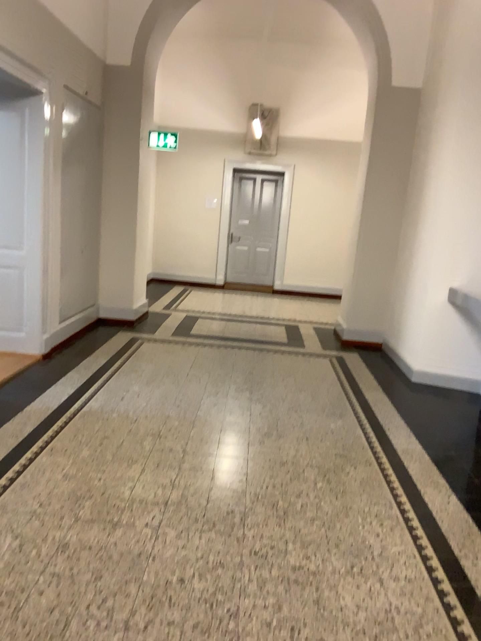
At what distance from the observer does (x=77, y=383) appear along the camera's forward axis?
4371mm

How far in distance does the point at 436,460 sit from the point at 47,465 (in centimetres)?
241

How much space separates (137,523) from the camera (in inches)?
100

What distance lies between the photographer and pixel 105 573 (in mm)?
2189

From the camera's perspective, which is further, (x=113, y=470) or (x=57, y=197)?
(x=57, y=197)

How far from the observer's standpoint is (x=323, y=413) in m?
4.21

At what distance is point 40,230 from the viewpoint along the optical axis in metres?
4.70

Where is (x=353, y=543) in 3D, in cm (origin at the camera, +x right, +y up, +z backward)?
(53, -107, -255)

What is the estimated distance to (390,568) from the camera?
239cm

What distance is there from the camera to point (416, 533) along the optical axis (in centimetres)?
266

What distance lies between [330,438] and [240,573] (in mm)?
1623

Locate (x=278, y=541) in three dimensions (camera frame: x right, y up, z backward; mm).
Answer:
(172, -1046, -2521)

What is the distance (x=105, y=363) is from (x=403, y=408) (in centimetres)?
267

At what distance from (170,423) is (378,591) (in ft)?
6.26

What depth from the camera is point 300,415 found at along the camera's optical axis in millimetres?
4105

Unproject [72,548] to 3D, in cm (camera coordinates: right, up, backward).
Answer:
(-73, -100, -233)

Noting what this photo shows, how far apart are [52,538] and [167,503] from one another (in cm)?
59

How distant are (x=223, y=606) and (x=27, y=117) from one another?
4185 millimetres

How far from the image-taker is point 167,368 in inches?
196
